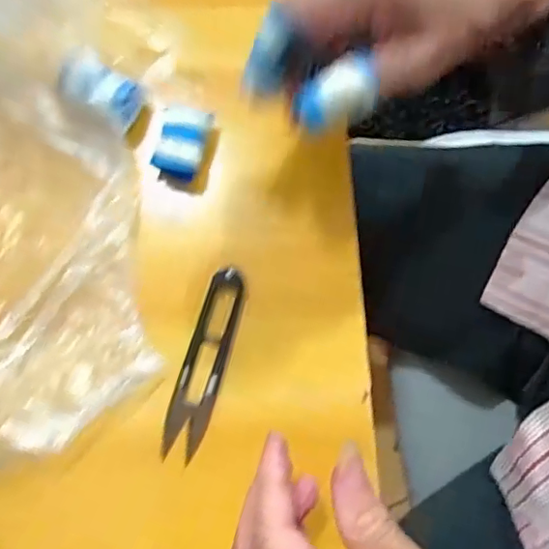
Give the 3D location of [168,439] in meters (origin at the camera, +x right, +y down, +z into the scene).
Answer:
(-0.055, 0.086, 0.286)

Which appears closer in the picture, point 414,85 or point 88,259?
point 414,85

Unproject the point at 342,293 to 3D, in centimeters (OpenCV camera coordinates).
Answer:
(3.8, 1.1, 30.6)

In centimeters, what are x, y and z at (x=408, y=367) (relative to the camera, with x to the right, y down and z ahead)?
(10.2, 7.1, 41.6)

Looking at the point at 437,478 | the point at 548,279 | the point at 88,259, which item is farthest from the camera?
the point at 437,478

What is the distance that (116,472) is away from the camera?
28.0 centimetres

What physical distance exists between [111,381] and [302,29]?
19.6 cm

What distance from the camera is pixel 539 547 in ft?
1.006

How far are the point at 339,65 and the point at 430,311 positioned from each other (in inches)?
9.01

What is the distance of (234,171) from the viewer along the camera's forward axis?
1.055 feet

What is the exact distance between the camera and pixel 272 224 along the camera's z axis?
314mm

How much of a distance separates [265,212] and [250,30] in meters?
0.128

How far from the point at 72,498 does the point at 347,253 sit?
194 mm

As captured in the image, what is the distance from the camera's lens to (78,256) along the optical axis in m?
0.298

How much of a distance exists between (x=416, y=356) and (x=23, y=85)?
0.318 m

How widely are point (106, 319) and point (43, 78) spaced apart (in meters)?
0.136

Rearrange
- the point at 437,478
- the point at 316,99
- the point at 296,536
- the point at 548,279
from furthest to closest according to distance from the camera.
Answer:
the point at 437,478, the point at 548,279, the point at 316,99, the point at 296,536

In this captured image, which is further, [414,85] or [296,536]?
[414,85]

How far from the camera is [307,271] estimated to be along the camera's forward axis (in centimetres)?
30.7

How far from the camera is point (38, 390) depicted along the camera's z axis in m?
0.282

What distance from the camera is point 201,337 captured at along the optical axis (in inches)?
11.63

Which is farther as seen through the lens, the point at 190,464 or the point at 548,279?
the point at 548,279

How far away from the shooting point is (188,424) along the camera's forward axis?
0.288m
